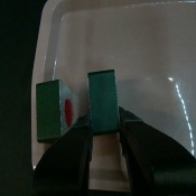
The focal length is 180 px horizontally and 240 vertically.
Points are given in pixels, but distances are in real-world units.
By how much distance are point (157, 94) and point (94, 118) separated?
0.075m

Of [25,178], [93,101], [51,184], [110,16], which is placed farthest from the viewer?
[110,16]

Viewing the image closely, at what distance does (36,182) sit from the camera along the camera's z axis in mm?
71

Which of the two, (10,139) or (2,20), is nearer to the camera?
(10,139)

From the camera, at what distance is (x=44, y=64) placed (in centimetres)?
18.1

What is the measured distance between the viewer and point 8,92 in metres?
0.191

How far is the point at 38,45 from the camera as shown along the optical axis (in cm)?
18.6

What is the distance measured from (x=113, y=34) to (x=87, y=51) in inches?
1.23

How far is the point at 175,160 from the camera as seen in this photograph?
74 mm

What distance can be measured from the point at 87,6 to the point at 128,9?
0.150ft

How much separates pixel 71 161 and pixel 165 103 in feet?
0.399

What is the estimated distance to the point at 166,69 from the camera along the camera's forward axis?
178 millimetres

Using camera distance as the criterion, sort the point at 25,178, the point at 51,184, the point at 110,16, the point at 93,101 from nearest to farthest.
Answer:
the point at 51,184
the point at 93,101
the point at 25,178
the point at 110,16

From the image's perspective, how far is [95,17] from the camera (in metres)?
0.199

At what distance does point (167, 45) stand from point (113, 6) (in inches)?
2.66

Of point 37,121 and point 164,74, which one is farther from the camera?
point 164,74

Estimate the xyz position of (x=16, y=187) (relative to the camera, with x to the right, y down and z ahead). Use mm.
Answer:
(-80, 65, 170)

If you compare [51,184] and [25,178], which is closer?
[51,184]

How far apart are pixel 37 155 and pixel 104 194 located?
6.8cm

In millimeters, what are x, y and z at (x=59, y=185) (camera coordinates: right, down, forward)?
(-15, 26, 70)

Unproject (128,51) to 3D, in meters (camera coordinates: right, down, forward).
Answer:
(0.032, -0.036, 0.186)

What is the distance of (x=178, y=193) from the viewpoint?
0.233 ft

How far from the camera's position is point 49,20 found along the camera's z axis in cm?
19.2
